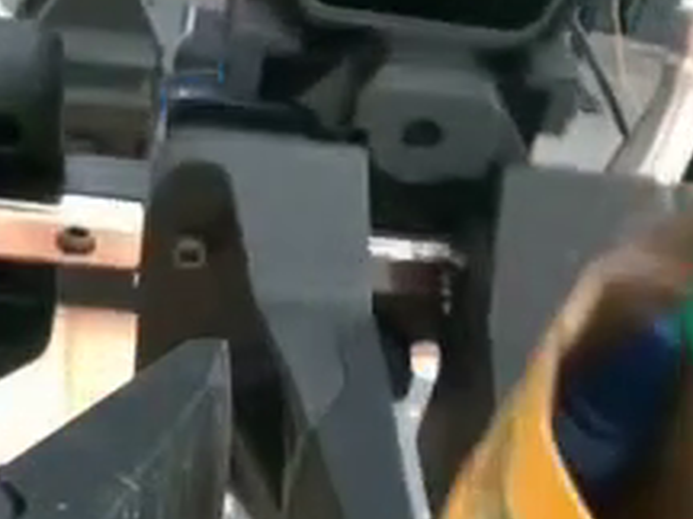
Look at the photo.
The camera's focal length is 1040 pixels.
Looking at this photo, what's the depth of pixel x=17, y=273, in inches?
6.8 in
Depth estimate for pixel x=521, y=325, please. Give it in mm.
148 mm
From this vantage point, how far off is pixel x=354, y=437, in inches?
5.2 in
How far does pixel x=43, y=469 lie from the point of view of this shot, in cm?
7.6 cm
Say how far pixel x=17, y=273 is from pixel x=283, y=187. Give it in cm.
5.3 cm
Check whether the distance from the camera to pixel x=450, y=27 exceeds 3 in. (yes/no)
yes
